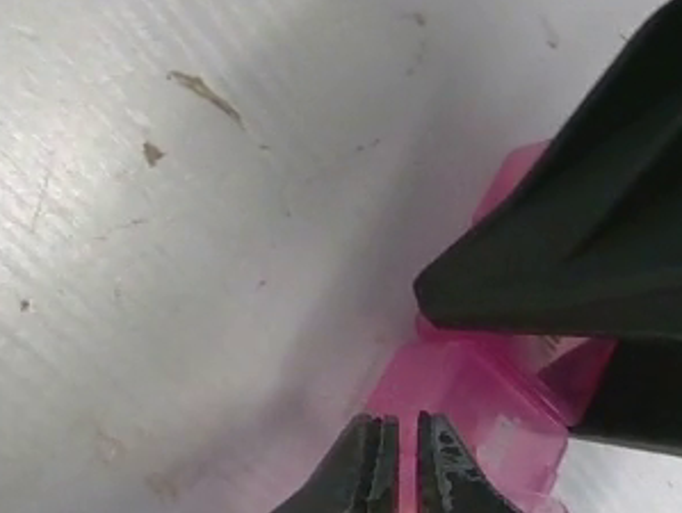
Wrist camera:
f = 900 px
Tell me the distance from the camera to the point at [359, 33]. (Unit: centimetres)
19.4 cm

what is distance between the point at [108, 297] and the point at [128, 35]
(Unit: centimetres)
4.7 cm

The point at [299, 270] and the point at [637, 473]: distance? (Unit: centimetres)
11.6 cm

Would you say the point at [108, 297] is behind the point at [637, 473], depth-wise, from the camera's view?
No

Is the point at [128, 35] out past 40 cm from the camera?
No

At what distance from the camera does the point at [299, 270] appear? (Unit: centimetres)
18.1 cm

